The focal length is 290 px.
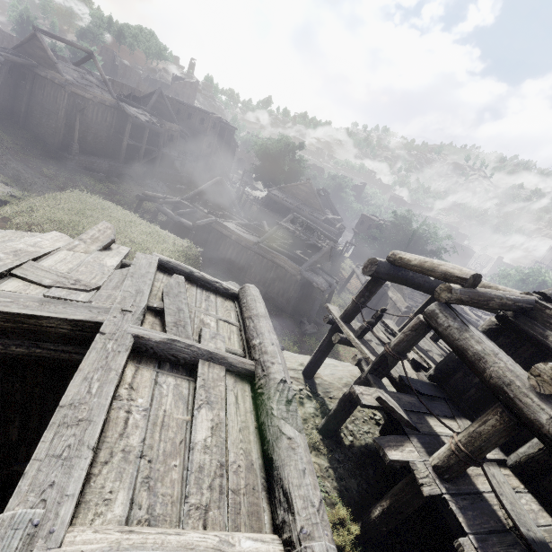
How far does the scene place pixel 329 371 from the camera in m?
11.2

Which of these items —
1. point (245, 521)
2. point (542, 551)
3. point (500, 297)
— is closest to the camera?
point (245, 521)

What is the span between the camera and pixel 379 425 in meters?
9.13

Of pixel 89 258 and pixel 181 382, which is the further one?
pixel 89 258

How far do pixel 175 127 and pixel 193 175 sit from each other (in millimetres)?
6363

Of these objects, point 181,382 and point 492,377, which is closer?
point 181,382

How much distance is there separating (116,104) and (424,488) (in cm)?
3818

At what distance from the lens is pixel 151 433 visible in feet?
9.26

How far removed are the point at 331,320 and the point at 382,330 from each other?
86.6 inches

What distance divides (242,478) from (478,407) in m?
6.42

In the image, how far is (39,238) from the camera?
5.27 m

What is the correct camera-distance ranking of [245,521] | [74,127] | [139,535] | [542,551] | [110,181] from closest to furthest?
[139,535] < [245,521] < [542,551] < [74,127] < [110,181]

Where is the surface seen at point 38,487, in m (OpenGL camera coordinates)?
(-1.64, -1.46, -1.95)

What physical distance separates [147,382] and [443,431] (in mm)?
6066

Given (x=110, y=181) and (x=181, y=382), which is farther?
(x=110, y=181)

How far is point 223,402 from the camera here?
3511 millimetres

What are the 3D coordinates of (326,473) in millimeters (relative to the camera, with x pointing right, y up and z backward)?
(1225, -4820, -6973)

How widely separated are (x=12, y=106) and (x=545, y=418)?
4265 cm

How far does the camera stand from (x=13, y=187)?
62.0ft

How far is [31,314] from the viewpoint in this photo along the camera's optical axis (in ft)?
10.6

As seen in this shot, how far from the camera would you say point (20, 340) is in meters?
3.34

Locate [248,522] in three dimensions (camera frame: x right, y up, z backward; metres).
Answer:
(-0.26, -2.28, -2.63)

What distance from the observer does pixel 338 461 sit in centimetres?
739
